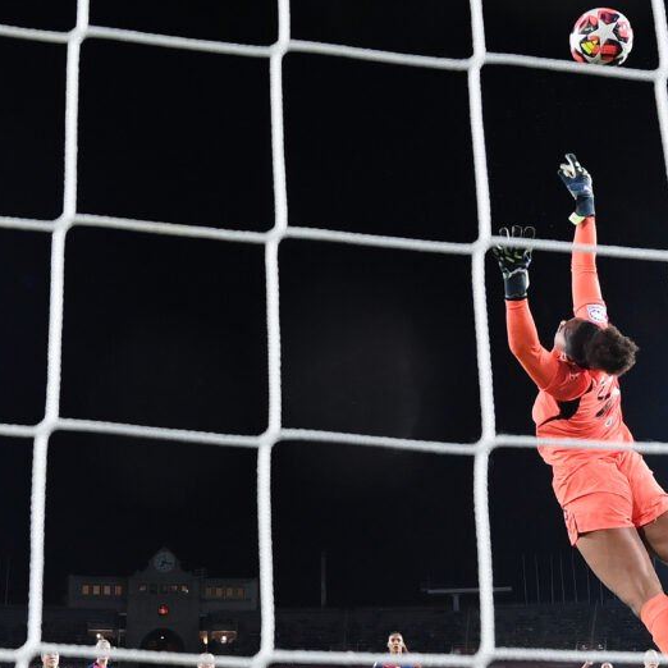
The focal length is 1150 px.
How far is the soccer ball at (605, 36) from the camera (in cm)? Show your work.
Opposite edges: (569, 37), (634, 36)
Actual size ~ 28.7 cm
Size in the image = sqrt((634 - 569)**2 + (37 - 36)**2) = 65 px
Depth = focal length * actual size / size in the image = 1150 * 28.7 / 65 = 507.8 cm
